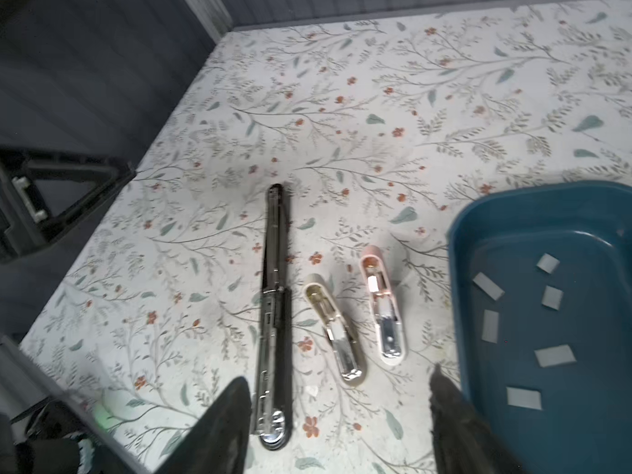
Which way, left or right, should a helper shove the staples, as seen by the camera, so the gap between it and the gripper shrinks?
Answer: left
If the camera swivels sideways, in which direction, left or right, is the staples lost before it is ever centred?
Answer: left
